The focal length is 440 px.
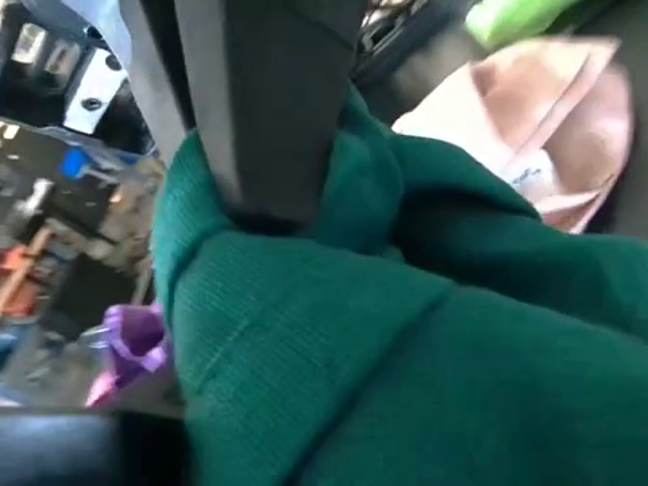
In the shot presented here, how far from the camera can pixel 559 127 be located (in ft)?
0.733

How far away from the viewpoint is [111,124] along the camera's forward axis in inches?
6.11

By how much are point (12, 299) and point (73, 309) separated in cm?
56.2

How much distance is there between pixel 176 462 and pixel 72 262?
12.485 ft

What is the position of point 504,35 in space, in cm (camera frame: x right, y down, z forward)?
(12.1, -13.9, 30.2)

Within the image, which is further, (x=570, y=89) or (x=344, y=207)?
(x=570, y=89)

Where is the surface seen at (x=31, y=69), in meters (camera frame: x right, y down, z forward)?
(-0.093, -0.055, 0.132)

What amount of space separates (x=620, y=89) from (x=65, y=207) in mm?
4680

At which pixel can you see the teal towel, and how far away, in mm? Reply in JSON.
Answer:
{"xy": [266, 257], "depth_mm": 55}

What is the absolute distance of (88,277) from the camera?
332.9cm

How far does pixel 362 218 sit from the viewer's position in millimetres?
74

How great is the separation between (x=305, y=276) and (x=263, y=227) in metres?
0.013

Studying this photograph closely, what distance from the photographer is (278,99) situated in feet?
0.210

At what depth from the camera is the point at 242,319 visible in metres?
0.052

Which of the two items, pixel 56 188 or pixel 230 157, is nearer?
pixel 230 157

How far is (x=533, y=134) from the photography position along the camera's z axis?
219 mm

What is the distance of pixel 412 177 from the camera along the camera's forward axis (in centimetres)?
8.5
